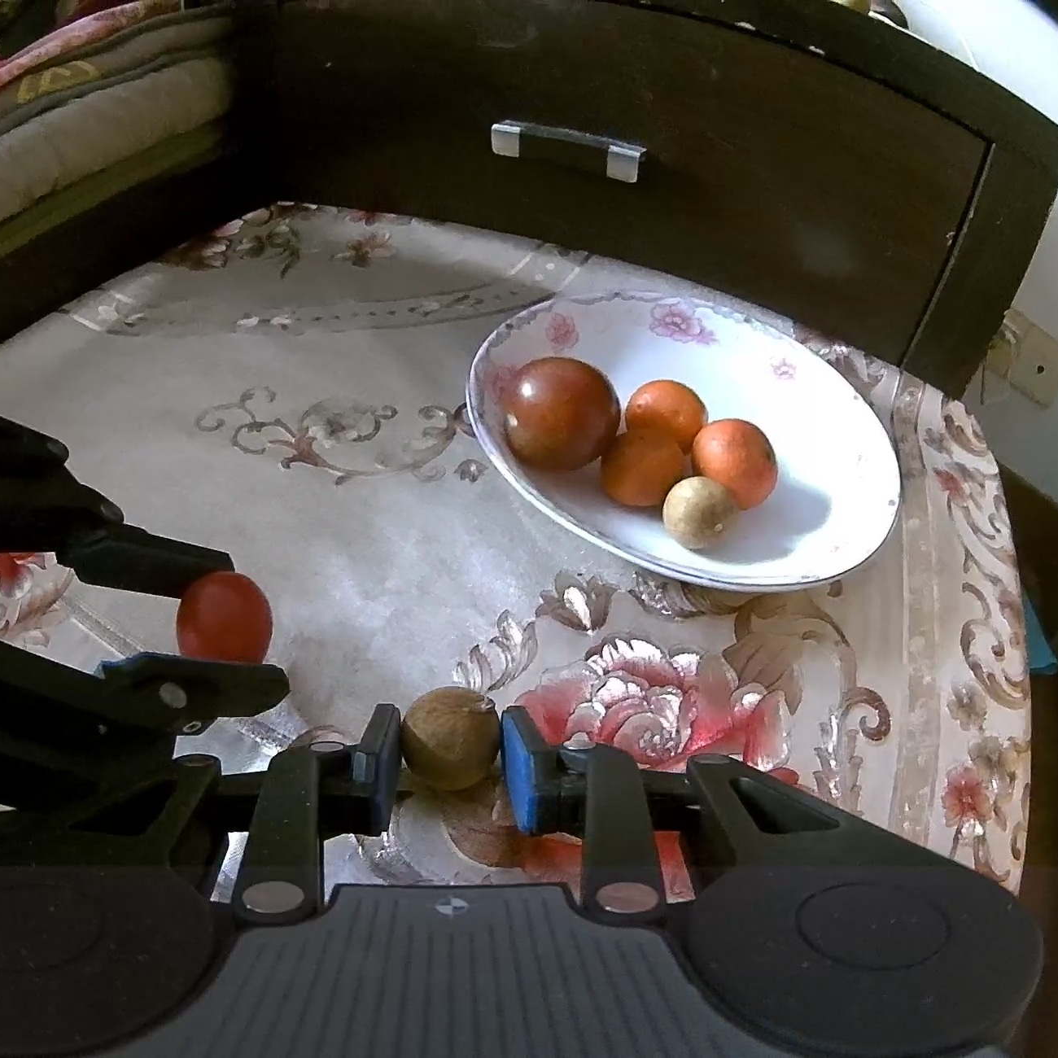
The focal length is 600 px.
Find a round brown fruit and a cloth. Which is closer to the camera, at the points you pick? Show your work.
Round brown fruit: at (449, 736), depth ≈ 13.8 cm
Cloth: at (330, 521), depth ≈ 23.0 cm
Compare the depths: 13.8 < 23.0
Closer: round brown fruit
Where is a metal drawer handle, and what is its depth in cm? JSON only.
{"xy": [566, 150], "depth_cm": 27.8}
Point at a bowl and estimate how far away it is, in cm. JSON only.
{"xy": [850, 487], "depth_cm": 21.1}
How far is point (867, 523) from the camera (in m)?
0.189
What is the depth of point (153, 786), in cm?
8.0
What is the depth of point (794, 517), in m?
0.217
